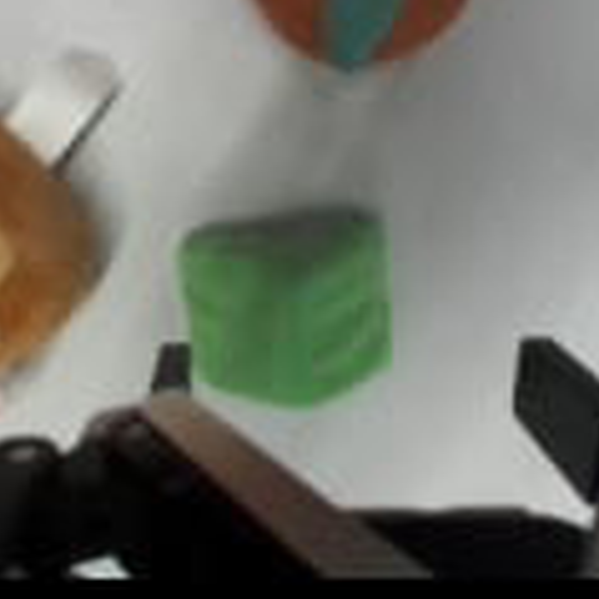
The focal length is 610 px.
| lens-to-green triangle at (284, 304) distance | 25.5 cm |
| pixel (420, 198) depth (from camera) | 29.4 cm |
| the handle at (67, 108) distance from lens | 24.0 cm |
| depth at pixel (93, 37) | 25.5 cm |
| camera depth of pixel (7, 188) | 21.5 cm |
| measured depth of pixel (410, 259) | 30.4 cm |
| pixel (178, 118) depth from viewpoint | 27.0 cm |
